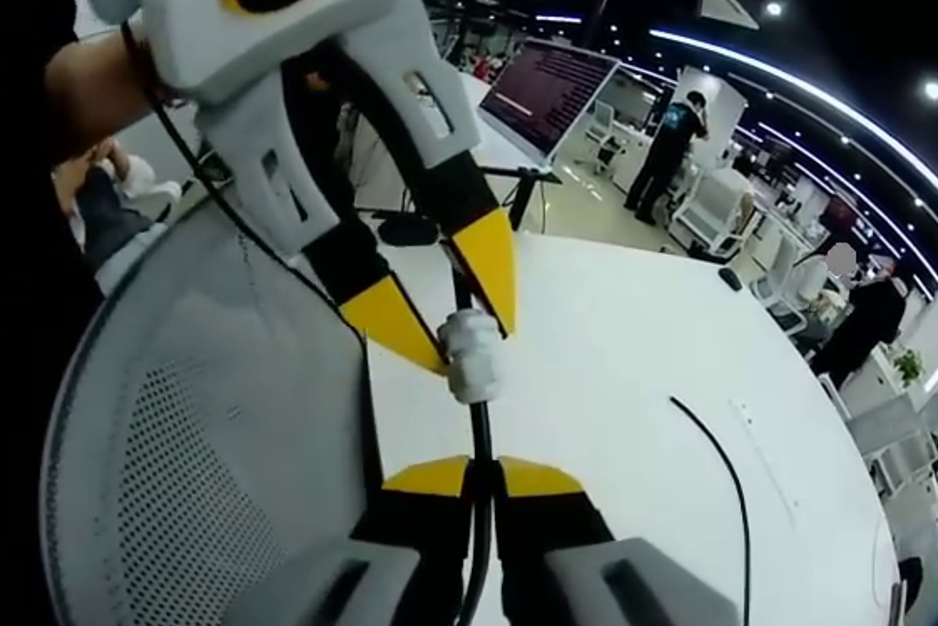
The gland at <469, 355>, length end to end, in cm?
3.2 centimeters

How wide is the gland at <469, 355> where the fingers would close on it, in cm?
1.9 centimeters

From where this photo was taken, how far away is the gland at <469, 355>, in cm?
11.6 centimeters

